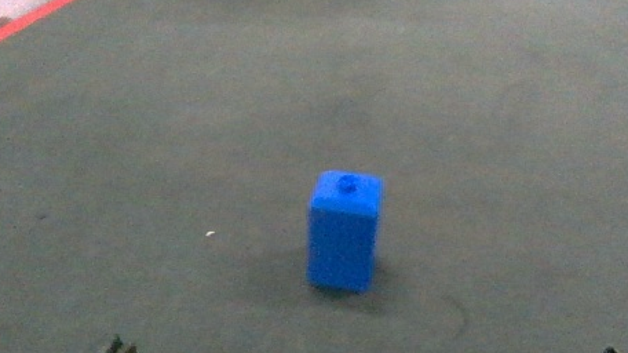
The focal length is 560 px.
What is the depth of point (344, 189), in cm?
37.1
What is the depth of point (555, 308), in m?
0.392
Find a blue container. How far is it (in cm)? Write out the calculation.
Position in the image: (344, 202)
Edges: (334, 287), (349, 172)
Span in pixels = √((349 - 334)² + (287 - 172)²) = 116 px
Actual span ≈ 8.3 cm
Depth = focal length × actual span / span in pixels = 560 × 8.3 / 116 = 40.1 cm
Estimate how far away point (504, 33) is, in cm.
95.8
